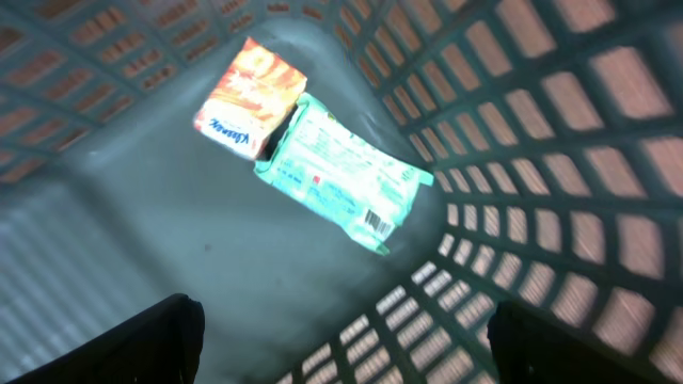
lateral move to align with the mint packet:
Right: 1.1 cm
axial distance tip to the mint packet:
16.8 cm
